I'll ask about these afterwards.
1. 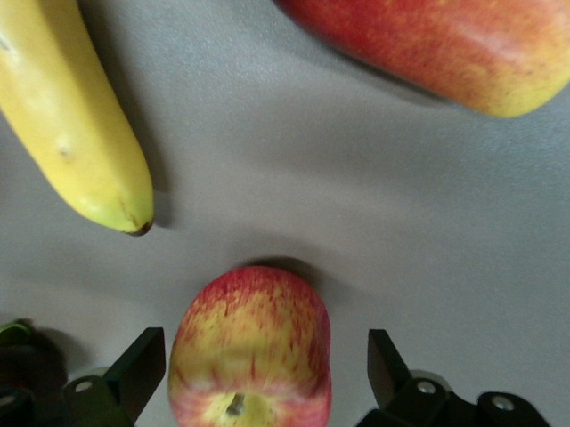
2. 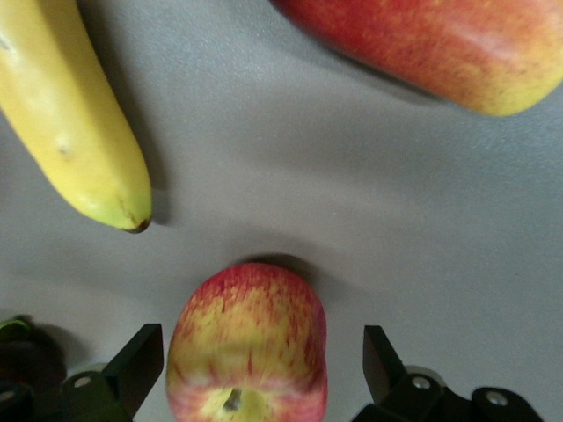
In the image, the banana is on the left.
